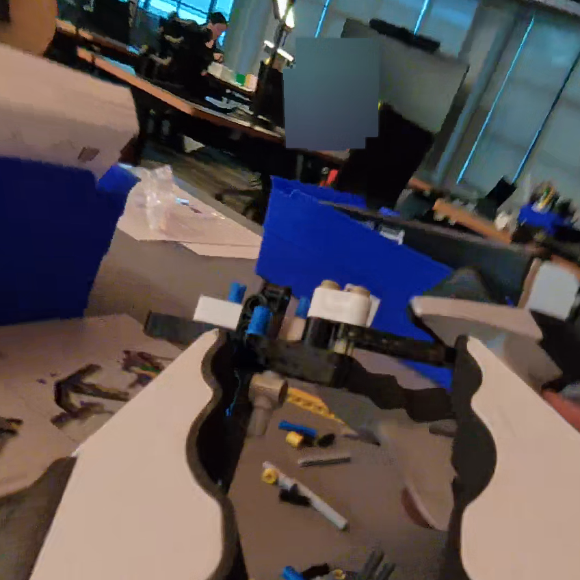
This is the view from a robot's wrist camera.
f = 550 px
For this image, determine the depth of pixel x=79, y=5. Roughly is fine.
~436 centimeters
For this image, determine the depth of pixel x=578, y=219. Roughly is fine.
~253 centimeters
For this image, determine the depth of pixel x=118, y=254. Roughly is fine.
~53 centimeters
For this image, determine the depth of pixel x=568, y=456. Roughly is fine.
~8 centimeters
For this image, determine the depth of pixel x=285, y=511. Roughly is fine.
~27 centimeters
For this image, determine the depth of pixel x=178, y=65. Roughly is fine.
~256 centimeters
